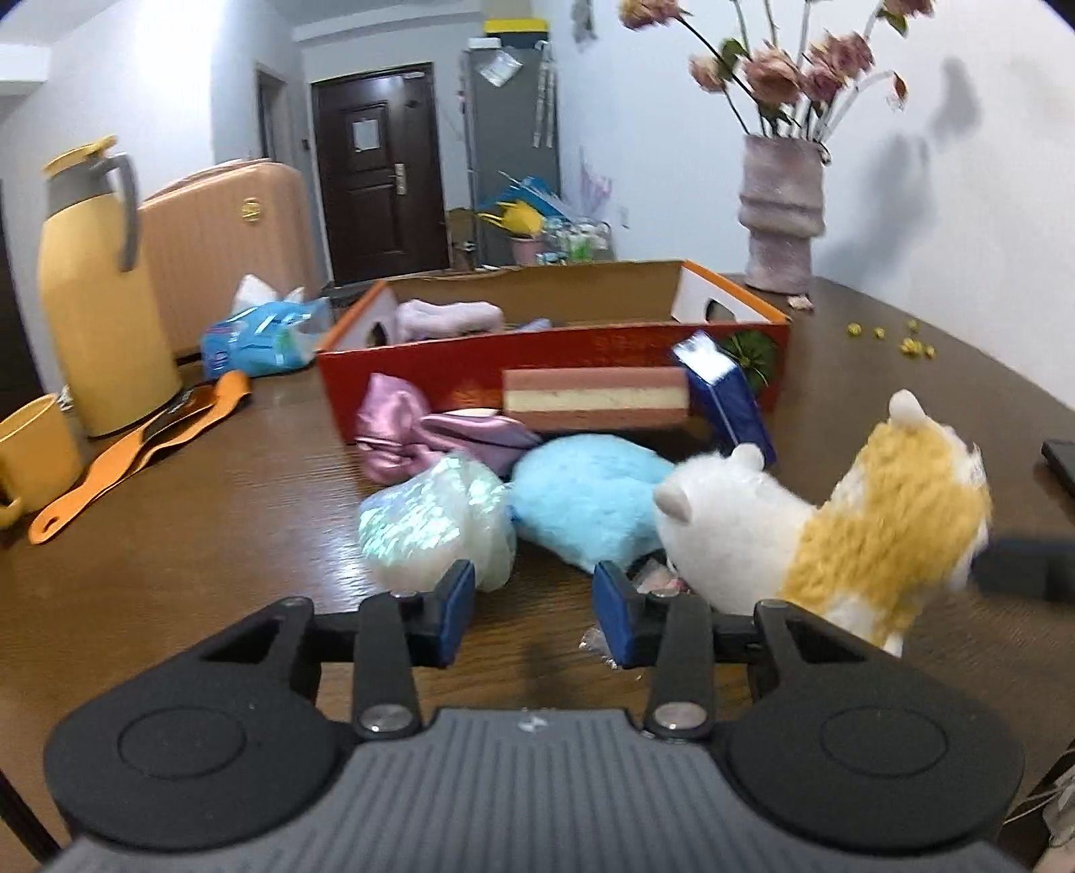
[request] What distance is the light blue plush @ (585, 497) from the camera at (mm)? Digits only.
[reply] 219
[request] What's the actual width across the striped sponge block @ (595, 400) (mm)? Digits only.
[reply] 33
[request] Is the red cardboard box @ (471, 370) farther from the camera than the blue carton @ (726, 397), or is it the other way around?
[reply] red cardboard box
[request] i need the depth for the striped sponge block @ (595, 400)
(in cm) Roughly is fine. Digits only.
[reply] 26
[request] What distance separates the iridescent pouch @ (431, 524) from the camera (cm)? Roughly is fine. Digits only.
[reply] 18
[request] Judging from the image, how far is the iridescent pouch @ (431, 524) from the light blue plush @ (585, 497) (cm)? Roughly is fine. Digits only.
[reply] 7
